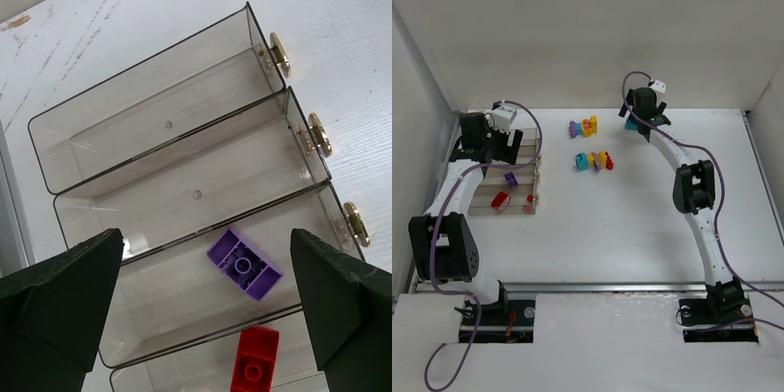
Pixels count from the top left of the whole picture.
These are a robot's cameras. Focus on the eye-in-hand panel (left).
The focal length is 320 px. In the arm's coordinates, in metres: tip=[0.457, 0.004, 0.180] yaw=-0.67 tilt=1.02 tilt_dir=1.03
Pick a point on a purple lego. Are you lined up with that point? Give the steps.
Purple lego: pixel (245, 264)
Going straight down, the gripper lands at: (239, 236)
Error right in the picture ≈ 0.003 m
Error up in the picture ≈ -0.023 m
Picture right, in the arm's axes = (cos(yaw), sin(yaw)) = (cos(-0.67), sin(-0.67)) = (0.784, -0.621)
Picture up, in the arm's axes = (-sin(yaw), cos(yaw)) = (0.621, 0.784)
Move = error right · picture right + error up · picture up = 0.003 · (0.784, -0.621) + (-0.023) · (0.621, 0.784) = (-0.012, -0.020) m
New position = tip + move = (0.457, 0.004) + (-0.012, -0.020) = (0.445, -0.016) m
Distance to move = √((-0.012)² + (-0.020)²) = 0.023 m
Lined up (within 0.02 m)? 0.023 ≥ 0.02, so no
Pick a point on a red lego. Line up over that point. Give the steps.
Red lego: pixel (253, 361)
Going straight down, the gripper lands at: (239, 236)
Error right in the picture ≈ 0.009 m
Error up in the picture ≈ -0.101 m
Picture right, in the arm's axes = (cos(yaw), sin(yaw)) = (cos(-0.67), sin(-0.67)) = (0.784, -0.621)
Picture up, in the arm's axes = (-sin(yaw), cos(yaw)) = (0.621, 0.784)
Move = error right · picture right + error up · picture up = 0.009 · (0.784, -0.621) + (-0.101) · (0.621, 0.784) = (-0.056, -0.085) m
New position = tip + move = (0.457, 0.004) + (-0.056, -0.085) = (0.401, -0.081) m
Distance to move = √((-0.056)² + (-0.085)²) = 0.102 m
Lined up before moving (within 0.02 m)? 0.102 ≥ 0.02, so no
